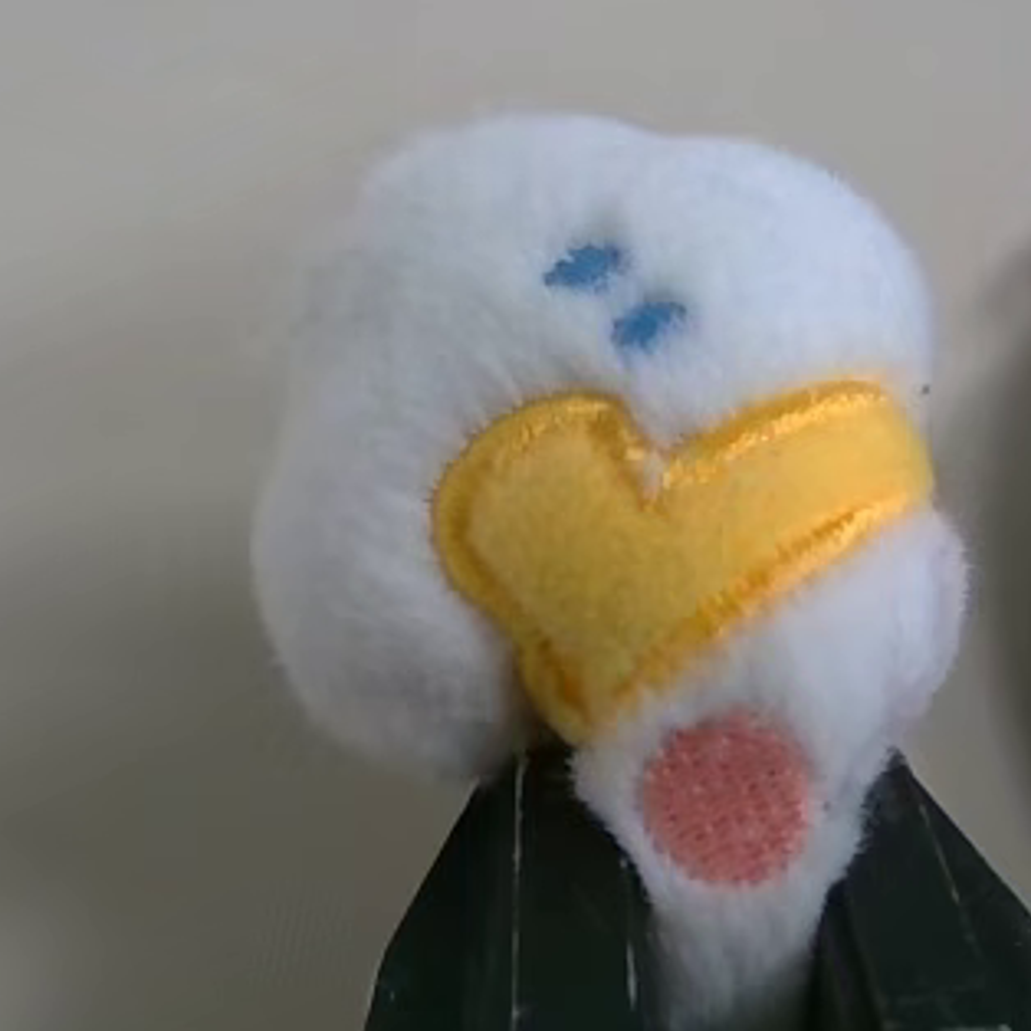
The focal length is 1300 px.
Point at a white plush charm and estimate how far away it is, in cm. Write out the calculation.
Pixel: (605, 494)
Edges: (257, 522), (899, 735)
Size in pixels = sqrt((899 - 257)^2 + (735 - 522)^2) = 676 px
True size ≈ 4.0 cm
Depth = focal length * true size / size in pixels = 1300 * 4.0 / 676 = 7.7 cm
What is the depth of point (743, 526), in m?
0.07
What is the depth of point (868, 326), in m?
0.08
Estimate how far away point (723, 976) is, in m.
0.07
